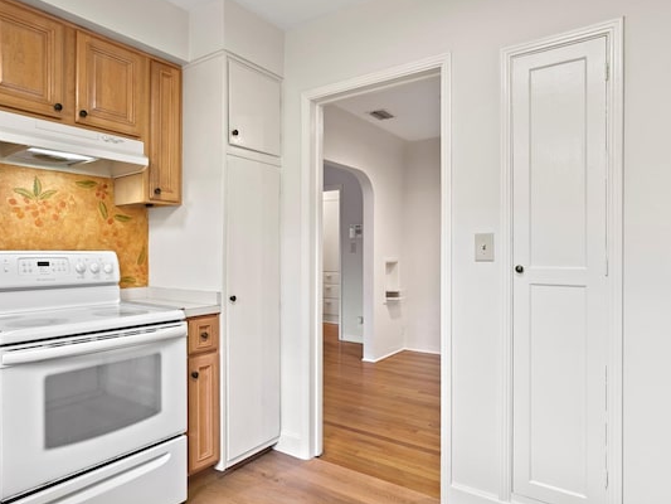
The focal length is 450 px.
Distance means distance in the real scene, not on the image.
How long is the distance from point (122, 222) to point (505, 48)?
2.12m

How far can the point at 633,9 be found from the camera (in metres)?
1.72

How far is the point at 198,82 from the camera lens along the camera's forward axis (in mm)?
2426

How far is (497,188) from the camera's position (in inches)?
77.9

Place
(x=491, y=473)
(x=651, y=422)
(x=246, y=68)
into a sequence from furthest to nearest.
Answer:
(x=246, y=68) → (x=491, y=473) → (x=651, y=422)

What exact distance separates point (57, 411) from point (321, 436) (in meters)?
1.50

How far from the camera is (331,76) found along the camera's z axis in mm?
2496

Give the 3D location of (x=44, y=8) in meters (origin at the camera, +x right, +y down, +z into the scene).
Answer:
(-1.25, -1.04, 1.89)

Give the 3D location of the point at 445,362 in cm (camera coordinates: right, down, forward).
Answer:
(50, 51, 211)

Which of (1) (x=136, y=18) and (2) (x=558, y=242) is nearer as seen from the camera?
(2) (x=558, y=242)

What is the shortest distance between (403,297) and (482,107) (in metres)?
3.57

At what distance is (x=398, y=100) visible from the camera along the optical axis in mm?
3885

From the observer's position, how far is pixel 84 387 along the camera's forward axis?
5.48 feet

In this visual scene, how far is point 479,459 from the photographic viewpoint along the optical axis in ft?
6.65

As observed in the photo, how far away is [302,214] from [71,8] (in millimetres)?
1447

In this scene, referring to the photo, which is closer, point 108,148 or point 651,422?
point 651,422

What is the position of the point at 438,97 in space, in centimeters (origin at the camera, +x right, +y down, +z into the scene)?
(86, -129, 382)

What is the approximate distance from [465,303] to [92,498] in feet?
5.58

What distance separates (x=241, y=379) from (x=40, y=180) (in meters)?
1.42

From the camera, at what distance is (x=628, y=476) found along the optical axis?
174cm

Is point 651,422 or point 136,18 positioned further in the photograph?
point 136,18

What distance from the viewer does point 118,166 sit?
2.35 metres

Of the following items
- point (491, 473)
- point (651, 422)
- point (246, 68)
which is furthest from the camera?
point (246, 68)
